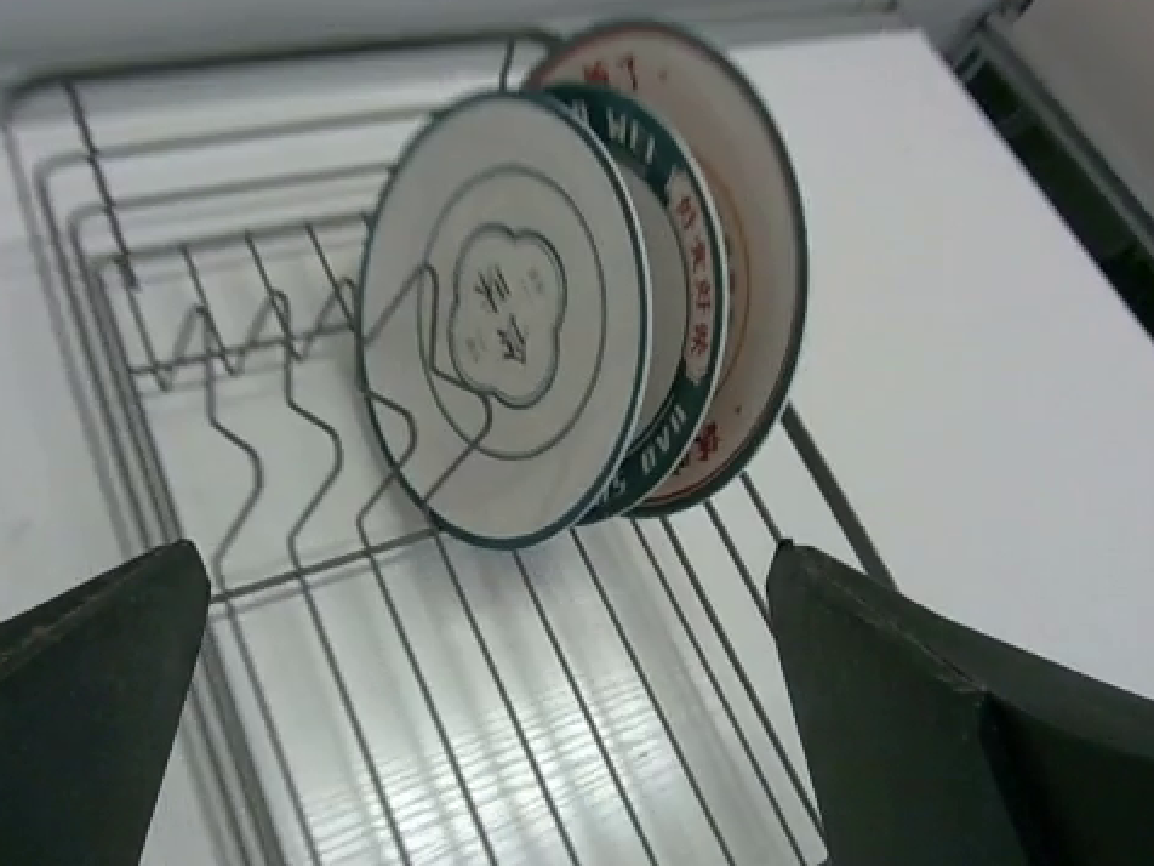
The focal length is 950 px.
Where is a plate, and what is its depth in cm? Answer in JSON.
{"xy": [503, 277], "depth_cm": 39.0}
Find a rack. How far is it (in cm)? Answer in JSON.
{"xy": [507, 787], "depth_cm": 39.4}
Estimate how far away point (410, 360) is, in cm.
43.5
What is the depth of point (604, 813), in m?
0.401
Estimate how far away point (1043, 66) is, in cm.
89.4
